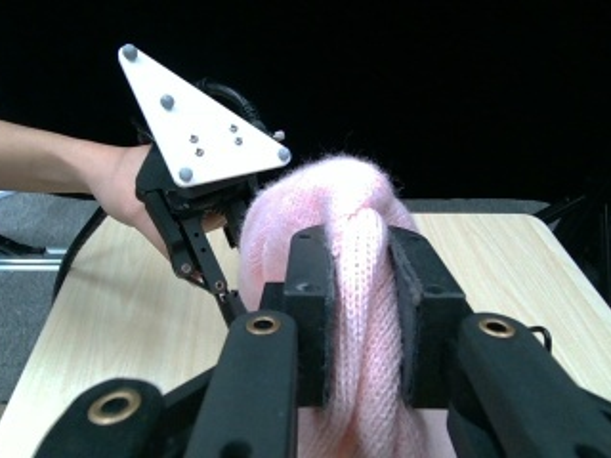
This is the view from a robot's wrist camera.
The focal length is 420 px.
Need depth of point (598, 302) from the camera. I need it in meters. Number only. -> 0.481
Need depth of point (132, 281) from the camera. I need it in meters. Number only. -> 0.447
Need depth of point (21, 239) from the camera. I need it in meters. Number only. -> 1.346
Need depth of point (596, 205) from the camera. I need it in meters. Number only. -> 1.320
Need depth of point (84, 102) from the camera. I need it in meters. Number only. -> 1.070
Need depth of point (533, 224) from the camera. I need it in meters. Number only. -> 0.586
